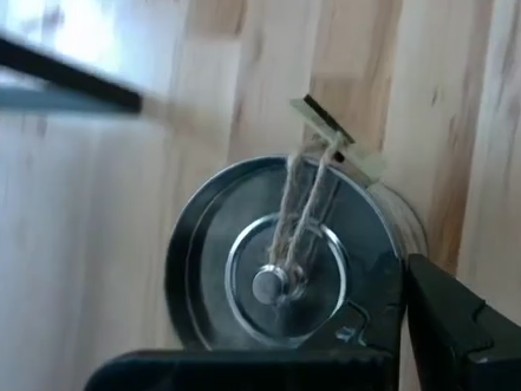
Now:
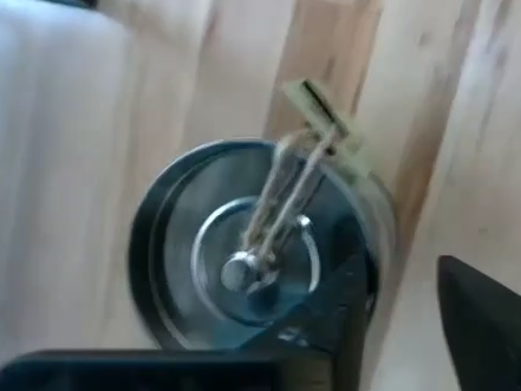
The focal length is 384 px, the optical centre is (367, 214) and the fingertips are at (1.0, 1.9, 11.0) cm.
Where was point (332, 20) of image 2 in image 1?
[346, 93]
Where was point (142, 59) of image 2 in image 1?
[180, 151]
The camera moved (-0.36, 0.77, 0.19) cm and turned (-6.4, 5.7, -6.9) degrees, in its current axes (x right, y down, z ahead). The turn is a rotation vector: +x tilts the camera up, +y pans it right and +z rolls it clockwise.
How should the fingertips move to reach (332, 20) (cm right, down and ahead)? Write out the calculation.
In image 1: (346, 93)
Lens distortion: small
Corrected for the turn = (346, 93) rotated by (6.4, -5.7, 6.9) degrees = (324, 39)
Disparity in y = 39 - 20 = 19 px
Pixels from centre = 39 - 214 = -175 px
Depth = (focal length * move down - pixels from centre * move ahead) / disparity = (384 * 0.77 - (-175) * 0.19) / 19 = (295.68 - (-33.25)) / 19 = 328.93 / 19 = 17.3 cm
Right of the camera = (x - centre x) * depth / focal length = (332 - 367) * 17.3 / 384 = -1.6 cm
Down from the camera = (y - centre y) * depth / focal length = (20 - 214) * 17.3 / 384 = -8.7 cm
Offset = (right, down, depth) - fingertips = (-1.6, -8.7, 17.3) - (1.0, 1.9, 11.0) = (-2.6, -10.6, 6.3) cm
Would closing now pinch that exact spot? no
